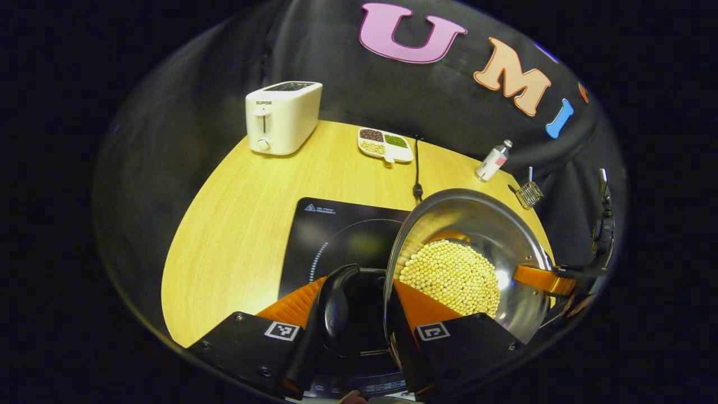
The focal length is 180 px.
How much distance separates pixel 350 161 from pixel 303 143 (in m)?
0.139

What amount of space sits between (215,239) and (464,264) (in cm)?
36.8

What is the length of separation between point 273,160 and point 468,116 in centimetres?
63.3

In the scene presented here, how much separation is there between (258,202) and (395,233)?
0.781ft

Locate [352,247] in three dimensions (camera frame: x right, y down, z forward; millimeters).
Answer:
(-9, 57, 220)

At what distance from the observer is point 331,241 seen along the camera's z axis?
219 mm

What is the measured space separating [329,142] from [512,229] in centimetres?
45.4

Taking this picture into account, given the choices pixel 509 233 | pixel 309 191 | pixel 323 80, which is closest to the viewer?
pixel 509 233

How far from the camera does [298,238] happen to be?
0.213m

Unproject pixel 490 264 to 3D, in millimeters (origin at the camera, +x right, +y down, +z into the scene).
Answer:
(189, 94, 197)

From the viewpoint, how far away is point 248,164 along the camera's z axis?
0.334 meters

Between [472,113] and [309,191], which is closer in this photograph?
[309,191]

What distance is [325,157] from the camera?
0.398m

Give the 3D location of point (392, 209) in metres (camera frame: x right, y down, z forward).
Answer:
(0.051, 0.005, 0.274)

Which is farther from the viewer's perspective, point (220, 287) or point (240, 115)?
point (240, 115)

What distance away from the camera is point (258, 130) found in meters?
0.296

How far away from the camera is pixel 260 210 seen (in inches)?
10.81

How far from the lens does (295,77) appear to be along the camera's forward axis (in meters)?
0.409

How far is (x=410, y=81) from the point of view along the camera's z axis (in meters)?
0.407

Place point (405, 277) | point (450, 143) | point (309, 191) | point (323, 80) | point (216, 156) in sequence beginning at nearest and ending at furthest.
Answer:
point (405, 277) < point (309, 191) < point (216, 156) < point (323, 80) < point (450, 143)

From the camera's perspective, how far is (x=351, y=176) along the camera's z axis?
0.376m

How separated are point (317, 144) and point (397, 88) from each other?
32.9 centimetres

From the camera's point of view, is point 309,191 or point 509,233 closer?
point 509,233
